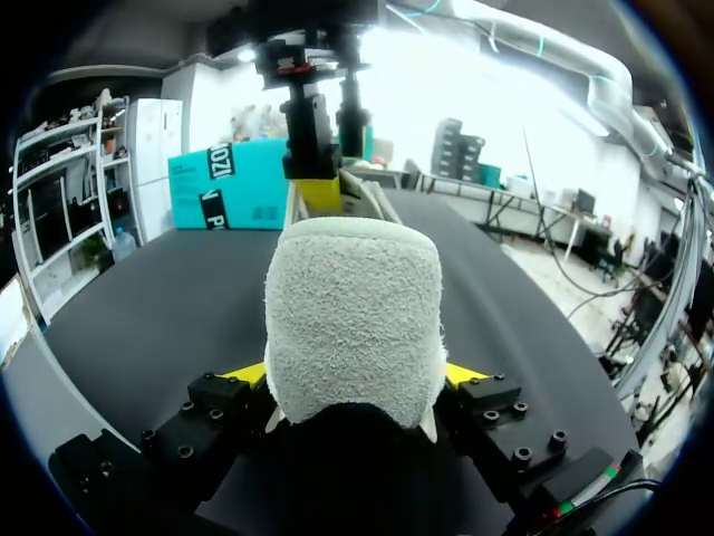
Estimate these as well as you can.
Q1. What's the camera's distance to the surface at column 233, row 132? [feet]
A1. 8.8 feet

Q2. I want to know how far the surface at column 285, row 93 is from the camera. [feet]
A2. 8.0 feet

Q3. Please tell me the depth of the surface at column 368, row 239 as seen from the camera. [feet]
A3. 0.2 feet

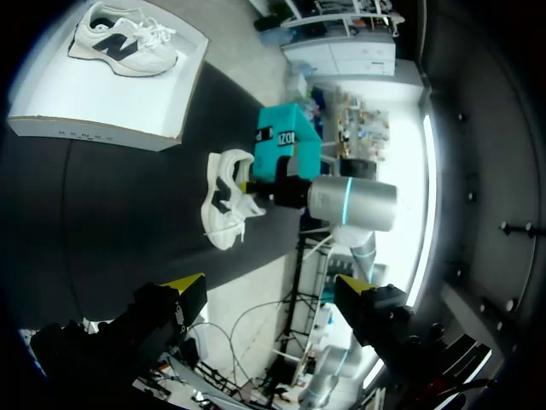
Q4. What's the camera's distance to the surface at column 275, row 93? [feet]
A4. 7.1 feet

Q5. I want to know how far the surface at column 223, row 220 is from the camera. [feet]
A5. 1.6 feet

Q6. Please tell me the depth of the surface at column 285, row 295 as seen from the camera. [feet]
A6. 10.7 feet

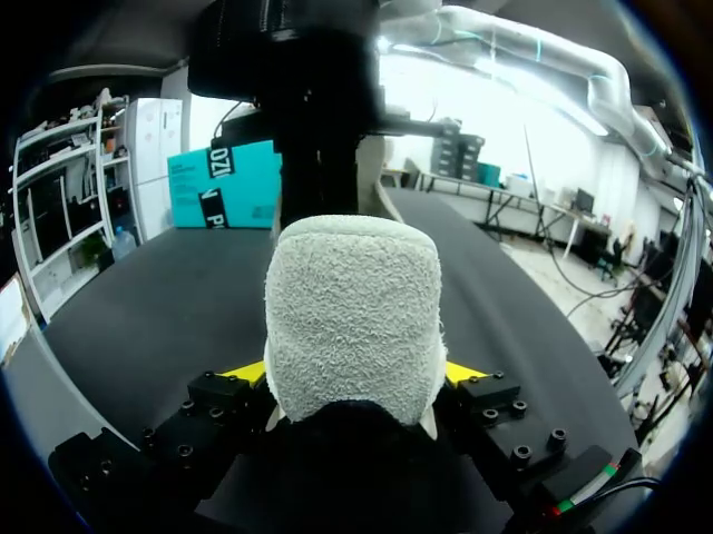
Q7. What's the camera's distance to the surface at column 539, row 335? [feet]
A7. 0.6 feet

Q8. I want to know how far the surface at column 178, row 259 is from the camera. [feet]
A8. 0.9 feet

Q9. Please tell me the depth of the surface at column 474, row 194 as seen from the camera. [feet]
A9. 9.7 feet

